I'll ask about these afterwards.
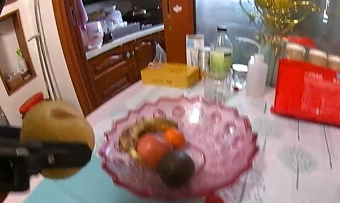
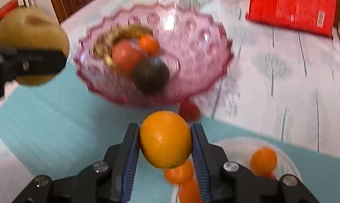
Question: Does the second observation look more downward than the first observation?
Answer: Yes

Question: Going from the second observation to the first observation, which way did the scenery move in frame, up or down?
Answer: Down

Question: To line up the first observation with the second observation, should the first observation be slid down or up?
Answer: Up

